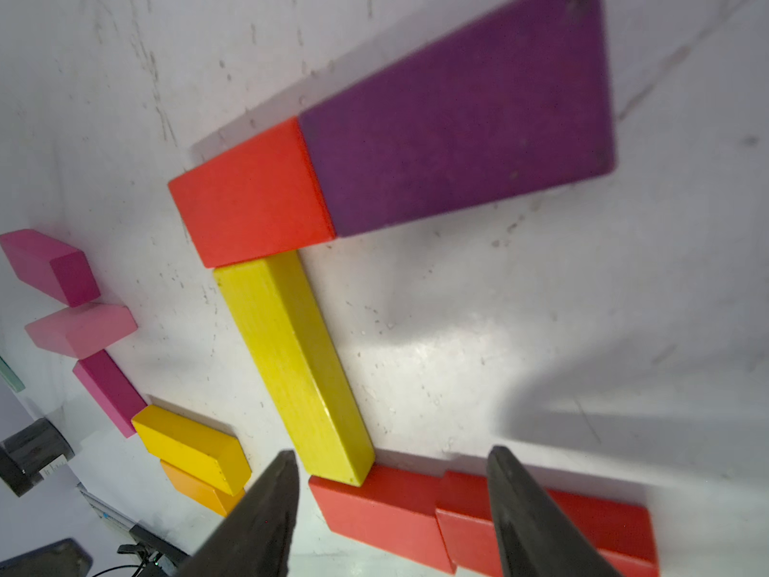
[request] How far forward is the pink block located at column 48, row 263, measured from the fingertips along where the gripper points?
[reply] The forward offset of the pink block located at column 48, row 263 from the gripper's fingertips along the tool axis is 9.4 centimetres.
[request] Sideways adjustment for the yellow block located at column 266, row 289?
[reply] Lining my fingers up with the yellow block located at column 266, row 289 takes a sideways move of 4.0 centimetres left.
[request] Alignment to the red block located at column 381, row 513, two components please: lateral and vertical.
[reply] You point straight at the red block located at column 381, row 513 after moving 0.4 centimetres left and 4.2 centimetres down.
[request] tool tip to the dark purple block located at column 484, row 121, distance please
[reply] The separation between the fingertips and the dark purple block located at column 484, row 121 measures 8.7 centimetres.
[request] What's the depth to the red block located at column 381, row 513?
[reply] The range from the camera to the red block located at column 381, row 513 is 12.5 centimetres.
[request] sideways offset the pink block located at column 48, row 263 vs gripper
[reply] Centering the tool tip on the pink block located at column 48, row 263 calls for a sideways translation of 18.4 centimetres left.
